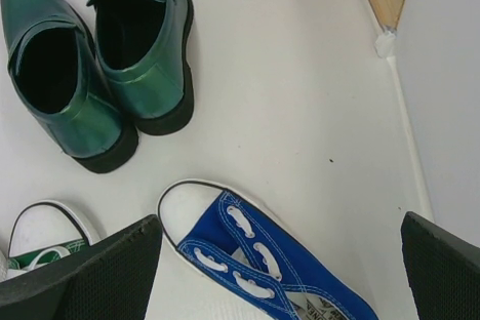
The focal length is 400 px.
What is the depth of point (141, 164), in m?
0.453
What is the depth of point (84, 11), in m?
0.529
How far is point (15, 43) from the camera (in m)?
0.421
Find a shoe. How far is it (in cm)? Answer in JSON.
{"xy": [228, 236], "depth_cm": 37.9}
